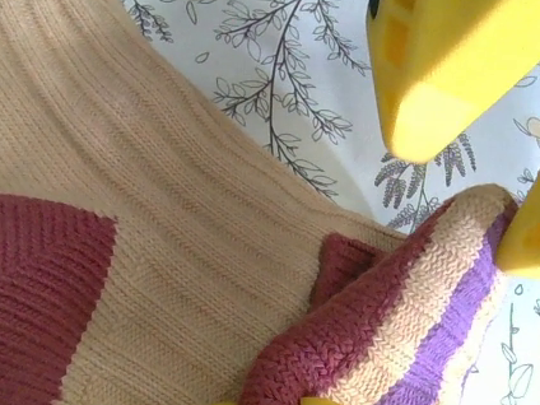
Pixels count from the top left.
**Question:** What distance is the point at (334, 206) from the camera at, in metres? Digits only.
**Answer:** 0.141

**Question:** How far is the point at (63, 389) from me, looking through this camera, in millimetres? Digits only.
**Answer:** 95

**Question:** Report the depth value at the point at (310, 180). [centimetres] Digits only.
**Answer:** 14.5

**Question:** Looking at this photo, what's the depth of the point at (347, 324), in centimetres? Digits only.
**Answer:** 9.1

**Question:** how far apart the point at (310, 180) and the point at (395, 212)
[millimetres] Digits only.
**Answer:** 28

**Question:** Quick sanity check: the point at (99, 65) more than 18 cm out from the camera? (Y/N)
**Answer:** N

